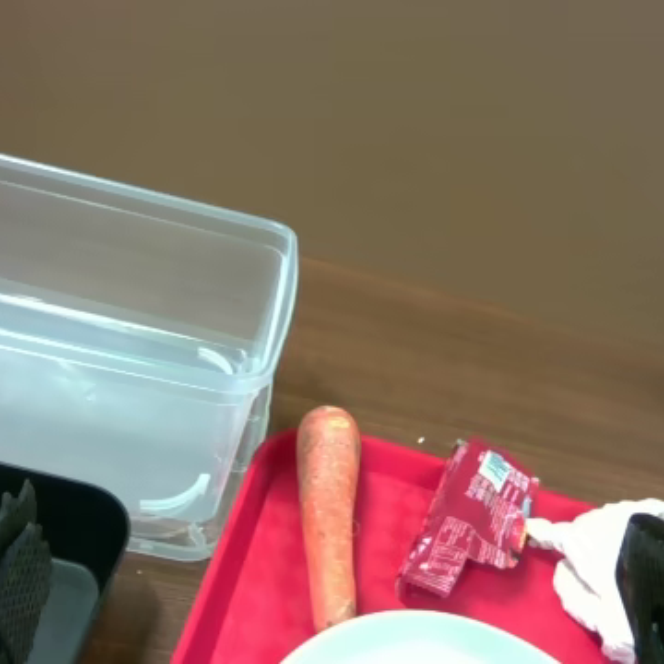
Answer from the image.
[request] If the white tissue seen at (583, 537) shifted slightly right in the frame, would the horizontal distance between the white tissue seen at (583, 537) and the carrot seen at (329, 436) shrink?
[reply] no
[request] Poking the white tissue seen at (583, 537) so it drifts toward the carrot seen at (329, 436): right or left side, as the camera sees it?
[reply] right
